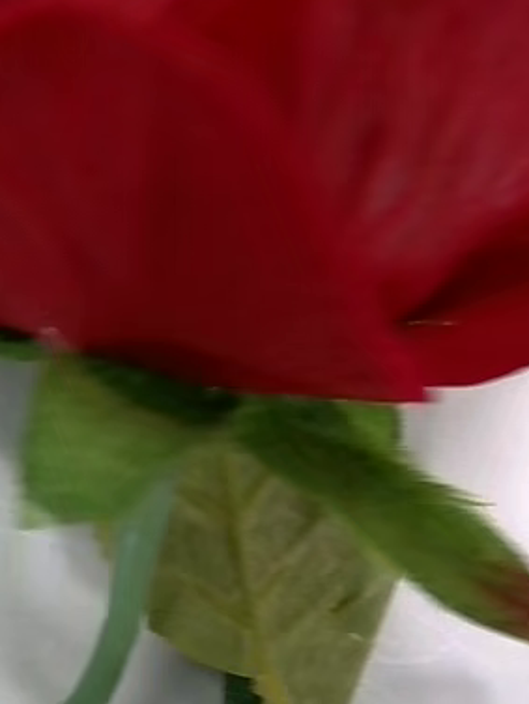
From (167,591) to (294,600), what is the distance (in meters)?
0.017

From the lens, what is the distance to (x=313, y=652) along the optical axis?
10.2 centimetres

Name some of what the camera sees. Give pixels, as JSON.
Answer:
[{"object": "red rose", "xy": [217, 114]}]

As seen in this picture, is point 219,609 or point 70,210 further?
point 219,609

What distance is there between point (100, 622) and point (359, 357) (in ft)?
0.232

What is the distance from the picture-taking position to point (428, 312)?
0.211ft

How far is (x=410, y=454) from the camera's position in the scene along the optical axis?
0.108 m

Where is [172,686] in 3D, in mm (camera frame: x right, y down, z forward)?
(-13, 50, 105)

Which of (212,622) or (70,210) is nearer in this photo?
(70,210)

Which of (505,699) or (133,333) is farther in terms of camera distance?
(505,699)

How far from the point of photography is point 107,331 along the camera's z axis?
59 mm

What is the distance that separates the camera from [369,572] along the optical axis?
0.104m

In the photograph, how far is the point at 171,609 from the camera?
0.306ft

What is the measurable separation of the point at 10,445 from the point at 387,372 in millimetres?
66

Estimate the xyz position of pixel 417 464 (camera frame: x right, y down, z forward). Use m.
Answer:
(0.022, 0.016, 0.108)

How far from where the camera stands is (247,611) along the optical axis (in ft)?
0.311

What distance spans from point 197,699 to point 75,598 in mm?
24

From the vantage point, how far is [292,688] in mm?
102
